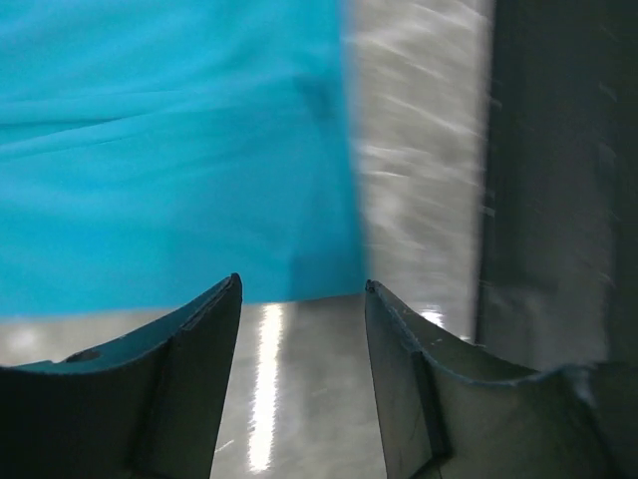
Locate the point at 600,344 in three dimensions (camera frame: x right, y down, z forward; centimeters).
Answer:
(14.8, 5.4, 20.2)

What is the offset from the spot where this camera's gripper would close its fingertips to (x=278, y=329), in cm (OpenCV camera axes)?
(-1.6, 3.2, 7.1)

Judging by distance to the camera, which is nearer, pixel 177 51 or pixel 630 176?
pixel 630 176

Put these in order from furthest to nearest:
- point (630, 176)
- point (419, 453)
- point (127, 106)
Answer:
point (127, 106), point (630, 176), point (419, 453)

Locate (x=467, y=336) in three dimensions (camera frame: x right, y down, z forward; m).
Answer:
(0.081, 0.051, 0.211)

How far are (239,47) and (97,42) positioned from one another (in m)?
0.092

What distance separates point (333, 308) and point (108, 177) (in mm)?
157

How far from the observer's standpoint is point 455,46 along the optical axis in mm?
227

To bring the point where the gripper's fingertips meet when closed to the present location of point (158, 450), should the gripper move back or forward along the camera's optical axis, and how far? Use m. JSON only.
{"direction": "back", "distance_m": 0.074}

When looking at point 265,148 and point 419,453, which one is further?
point 265,148

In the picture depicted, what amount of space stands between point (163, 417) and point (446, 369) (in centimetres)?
5.6

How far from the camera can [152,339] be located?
0.283ft

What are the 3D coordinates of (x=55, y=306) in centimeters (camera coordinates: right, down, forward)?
(-15.7, 3.9, 23.2)

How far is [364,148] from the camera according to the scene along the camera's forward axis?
0.741ft

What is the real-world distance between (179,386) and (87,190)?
0.641 ft

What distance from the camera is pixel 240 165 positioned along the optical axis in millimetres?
231

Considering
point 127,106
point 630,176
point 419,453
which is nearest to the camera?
point 419,453

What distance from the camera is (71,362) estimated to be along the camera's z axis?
71mm

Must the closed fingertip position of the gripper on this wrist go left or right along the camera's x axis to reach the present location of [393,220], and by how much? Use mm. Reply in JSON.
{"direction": "right", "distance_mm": 49}

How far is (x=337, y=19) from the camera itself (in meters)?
0.235

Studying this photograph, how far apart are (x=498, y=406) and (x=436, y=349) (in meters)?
0.038

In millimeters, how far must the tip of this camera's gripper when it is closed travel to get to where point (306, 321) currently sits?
75

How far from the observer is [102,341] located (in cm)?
22.8

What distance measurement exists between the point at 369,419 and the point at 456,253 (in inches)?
4.02

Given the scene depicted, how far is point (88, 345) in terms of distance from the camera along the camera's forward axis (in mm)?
229

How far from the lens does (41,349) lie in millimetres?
231

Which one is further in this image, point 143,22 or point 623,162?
point 143,22
